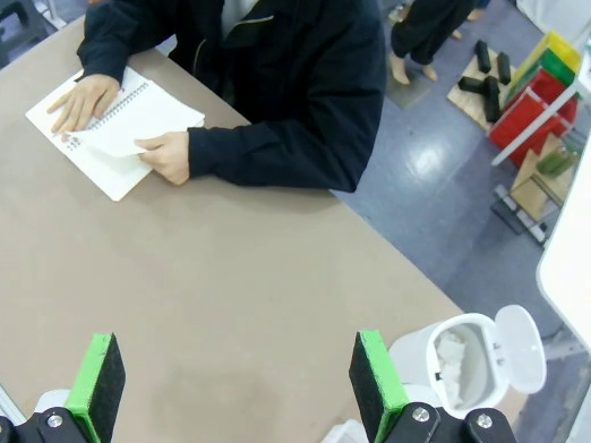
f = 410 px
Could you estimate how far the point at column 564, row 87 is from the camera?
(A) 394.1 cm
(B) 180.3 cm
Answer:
(B) 180.3 cm
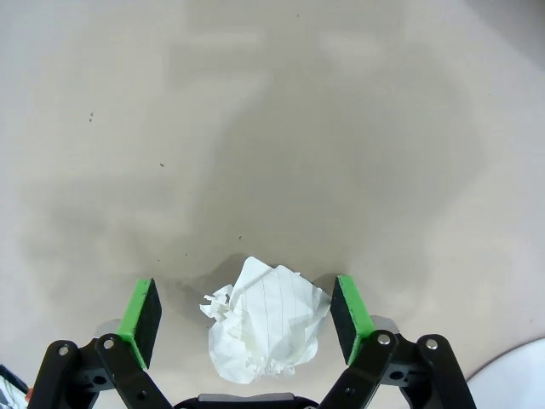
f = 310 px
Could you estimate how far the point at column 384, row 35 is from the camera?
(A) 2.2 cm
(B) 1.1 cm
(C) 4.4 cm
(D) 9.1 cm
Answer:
(D) 9.1 cm
